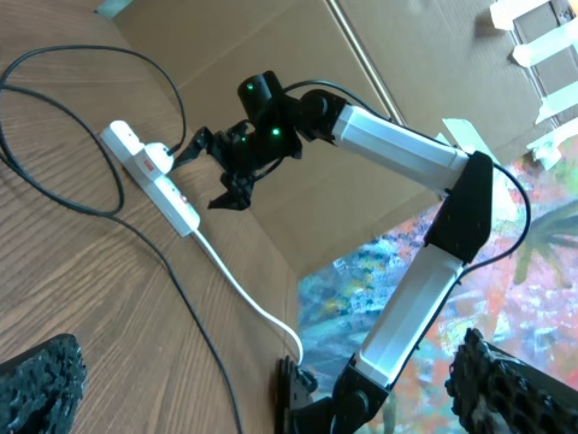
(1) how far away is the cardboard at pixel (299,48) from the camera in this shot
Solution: 35.6 inches
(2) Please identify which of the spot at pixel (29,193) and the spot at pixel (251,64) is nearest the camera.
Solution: the spot at pixel (29,193)
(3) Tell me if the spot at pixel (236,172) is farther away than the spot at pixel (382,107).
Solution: nope
